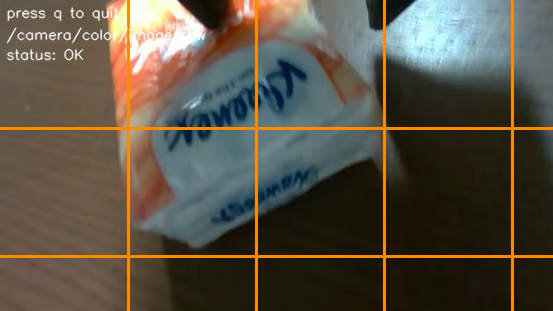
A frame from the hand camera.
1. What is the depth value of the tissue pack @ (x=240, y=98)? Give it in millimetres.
80 mm
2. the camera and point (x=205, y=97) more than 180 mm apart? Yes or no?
no
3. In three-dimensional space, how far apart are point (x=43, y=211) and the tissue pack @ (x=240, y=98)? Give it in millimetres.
88 mm
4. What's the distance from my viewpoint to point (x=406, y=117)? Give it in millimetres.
92 mm
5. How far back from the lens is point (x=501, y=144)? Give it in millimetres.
81 mm
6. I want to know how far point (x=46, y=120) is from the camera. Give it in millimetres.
146 mm
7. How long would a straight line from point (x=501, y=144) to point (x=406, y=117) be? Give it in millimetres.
23 mm
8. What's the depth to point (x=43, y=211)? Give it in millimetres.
126 mm
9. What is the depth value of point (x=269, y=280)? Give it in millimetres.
89 mm
